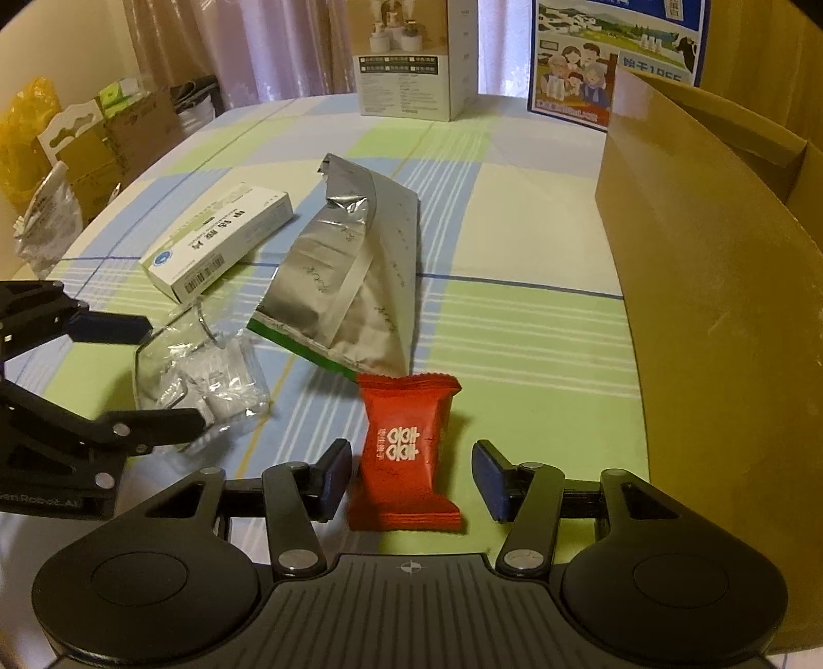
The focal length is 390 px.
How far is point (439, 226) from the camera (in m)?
0.269
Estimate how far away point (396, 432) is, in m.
0.129
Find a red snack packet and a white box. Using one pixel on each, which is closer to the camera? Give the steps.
Red snack packet: at (392, 495), depth ≈ 12.2 cm
White box: at (201, 247), depth ≈ 24.0 cm
Compare the depths: 12.2 < 24.0
Closer to the camera: red snack packet
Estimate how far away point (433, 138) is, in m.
0.371
